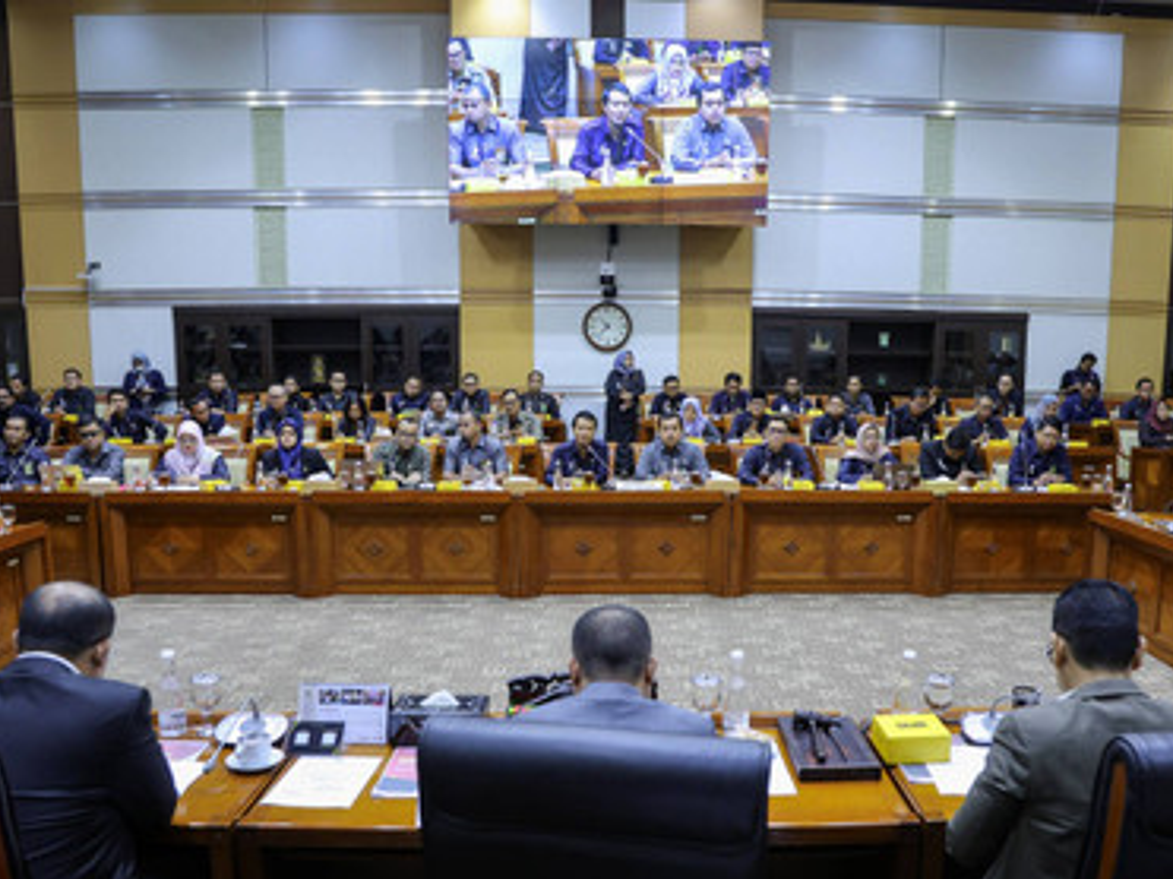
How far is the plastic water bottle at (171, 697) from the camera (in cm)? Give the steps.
Opposite edges: (168, 647), (174, 737)
Actual span ≈ 24.6 cm
Span in pixels = sqrt((174 - 168)^2 + (737 - 647)^2) = 90 px
Focal length ≈ 990 px
Distance from the camera = focal length * actual span / span in pixels = 990 * 24.6 / 90 = 270.6 cm
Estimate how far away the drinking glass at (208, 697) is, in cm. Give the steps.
Opposite edges: (207, 670), (207, 731)
Actual span ≈ 17.1 cm
Span in pixels = 731 - 670 = 61 px
Distance from the camera = focal length * actual span / span in pixels = 990 * 17.1 / 61 = 277.5 cm
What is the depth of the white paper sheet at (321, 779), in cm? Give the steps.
Opposite edges: (260, 804), (382, 757)
Actual span ≈ 31.5 cm
Span in pixels = sqrt((382 - 260)^2 + (804 - 757)^2) = 131 px
Distance from the camera = focal length * actual span / span in pixels = 990 * 31.5 / 131 = 238.1 cm
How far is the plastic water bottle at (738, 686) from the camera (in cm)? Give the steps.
Opposite edges: (732, 649), (737, 735)
Actual span ≈ 23.6 cm
Span in pixels = sqrt((737 - 732)^2 + (735 - 649)^2) = 86 px
Distance from the camera = focal length * actual span / span in pixels = 990 * 23.6 / 86 = 271.7 cm
